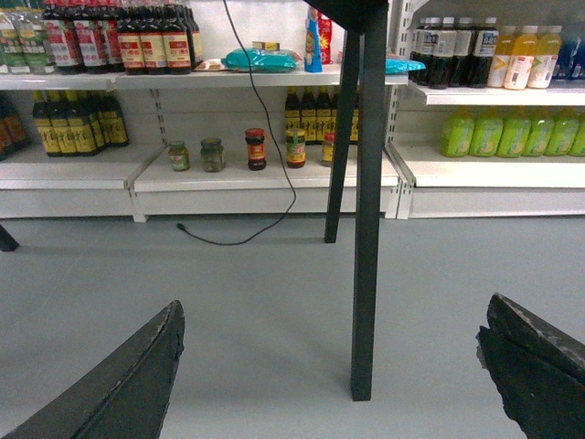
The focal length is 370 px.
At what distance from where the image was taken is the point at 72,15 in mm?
1137

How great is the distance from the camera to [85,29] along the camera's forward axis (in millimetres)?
1137

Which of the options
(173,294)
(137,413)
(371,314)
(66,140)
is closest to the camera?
(137,413)

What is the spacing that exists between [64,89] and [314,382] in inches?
43.73

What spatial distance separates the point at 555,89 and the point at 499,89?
7.45 inches

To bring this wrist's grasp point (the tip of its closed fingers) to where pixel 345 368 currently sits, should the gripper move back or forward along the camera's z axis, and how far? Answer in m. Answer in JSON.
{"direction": "forward", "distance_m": 0.685}

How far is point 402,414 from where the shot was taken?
69.1 centimetres

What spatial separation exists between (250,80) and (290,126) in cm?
40.2

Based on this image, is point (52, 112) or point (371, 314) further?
point (52, 112)

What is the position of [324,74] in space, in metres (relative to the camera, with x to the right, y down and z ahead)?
(0.084, -0.458, 1.112)

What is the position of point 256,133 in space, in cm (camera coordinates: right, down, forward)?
(-13.9, -30.9, 123.3)

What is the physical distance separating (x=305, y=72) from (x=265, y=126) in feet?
1.379

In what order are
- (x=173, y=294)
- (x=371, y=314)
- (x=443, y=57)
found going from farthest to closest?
(x=443, y=57) → (x=173, y=294) → (x=371, y=314)

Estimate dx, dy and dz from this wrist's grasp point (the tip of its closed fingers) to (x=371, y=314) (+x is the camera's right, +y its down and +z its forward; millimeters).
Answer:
(127, 142, 571)

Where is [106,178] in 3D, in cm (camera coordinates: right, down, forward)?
(-64.9, -15.6, 124.0)

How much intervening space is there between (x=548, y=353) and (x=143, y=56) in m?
1.290

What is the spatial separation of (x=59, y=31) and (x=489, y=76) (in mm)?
1396

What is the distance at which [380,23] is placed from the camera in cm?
50.4

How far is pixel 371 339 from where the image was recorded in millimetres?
687

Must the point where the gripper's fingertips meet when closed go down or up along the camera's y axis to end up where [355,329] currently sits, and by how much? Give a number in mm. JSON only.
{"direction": "down", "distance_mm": 175}

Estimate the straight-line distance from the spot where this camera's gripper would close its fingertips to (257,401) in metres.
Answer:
0.710

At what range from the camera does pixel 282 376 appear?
77.0 centimetres

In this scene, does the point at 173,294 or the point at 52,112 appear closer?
the point at 173,294

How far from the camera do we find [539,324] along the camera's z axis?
8.4 centimetres

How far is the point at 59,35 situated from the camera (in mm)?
1132

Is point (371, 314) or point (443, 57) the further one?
point (443, 57)

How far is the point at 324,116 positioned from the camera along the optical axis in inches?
57.81
